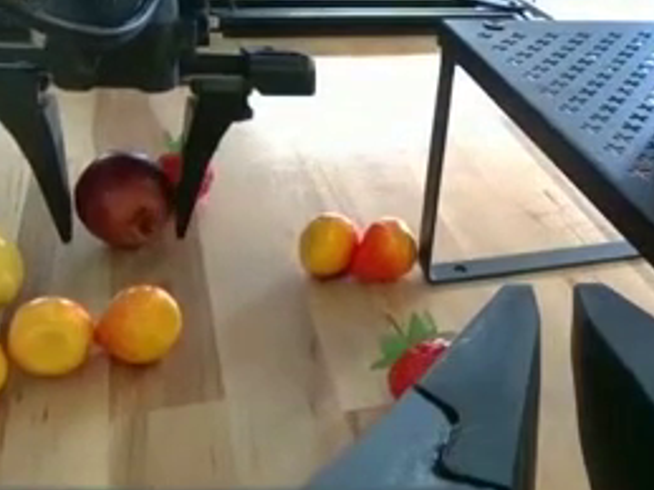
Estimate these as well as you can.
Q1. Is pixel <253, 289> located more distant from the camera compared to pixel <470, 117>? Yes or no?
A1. No

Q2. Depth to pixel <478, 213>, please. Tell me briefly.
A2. Close to 48.0cm.

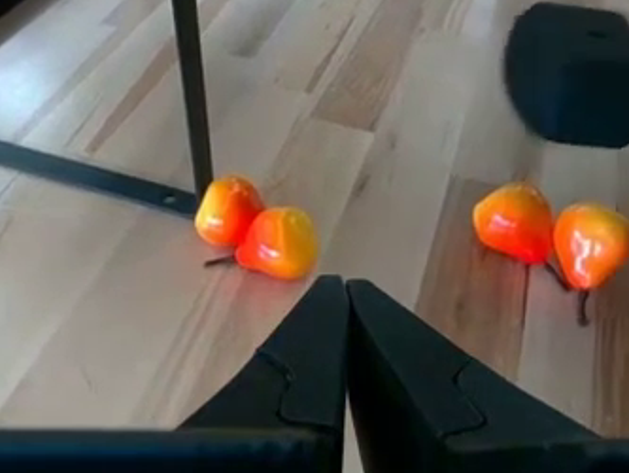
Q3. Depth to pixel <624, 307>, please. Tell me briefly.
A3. Close to 26.2cm.

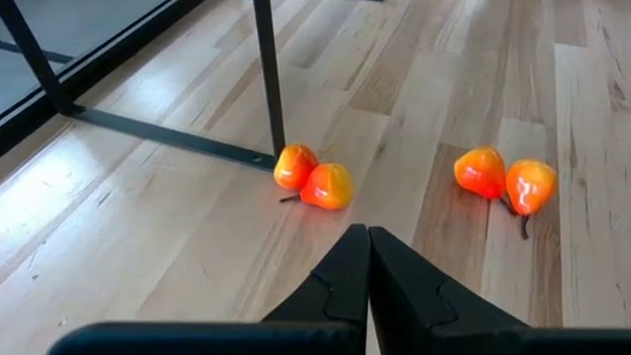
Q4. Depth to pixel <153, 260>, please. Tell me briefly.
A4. Close to 24.3cm.

